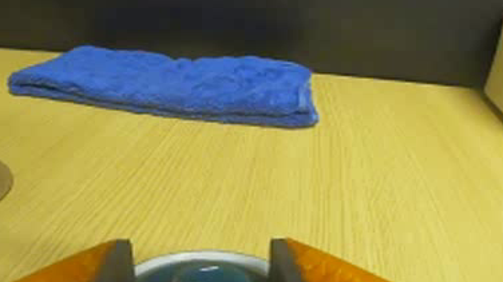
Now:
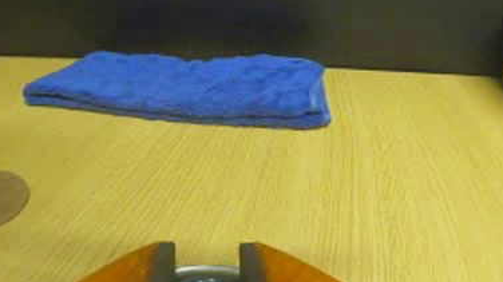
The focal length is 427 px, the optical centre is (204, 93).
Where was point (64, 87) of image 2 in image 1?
[51, 78]
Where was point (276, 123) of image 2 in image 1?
[264, 121]
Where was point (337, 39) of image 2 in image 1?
[324, 44]
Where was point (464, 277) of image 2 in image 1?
[457, 274]
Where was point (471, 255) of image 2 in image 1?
[462, 253]
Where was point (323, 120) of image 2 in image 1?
[310, 120]
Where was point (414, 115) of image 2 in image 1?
[400, 121]
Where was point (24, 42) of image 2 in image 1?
[10, 34]
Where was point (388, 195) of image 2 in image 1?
[378, 194]
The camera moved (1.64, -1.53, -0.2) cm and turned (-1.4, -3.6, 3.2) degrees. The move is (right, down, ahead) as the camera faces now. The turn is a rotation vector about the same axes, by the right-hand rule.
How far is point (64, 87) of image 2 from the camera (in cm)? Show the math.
Match in image 1: (51, 78)
Lens distortion: too large to triangulate
Depth by eye: about 47.6 cm
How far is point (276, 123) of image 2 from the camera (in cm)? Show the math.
Match in image 1: (264, 121)
Lens distortion: small
Without the rotation = (264, 121) rotated by (1.4, 3.6, -3.2) degrees = (293, 107)
Shift in x = 293 - 276 = 17 px
Pixels from centre = 293 - 204 = 89 px
Depth = (focal length * move right - pixels from centre * move ahead) / shift = (427 * 1.64 - 89 * (-0.2)) / 17 = (700.28 - (-17.8)) / 17 = 718.08 / 17 = 42.2 cm
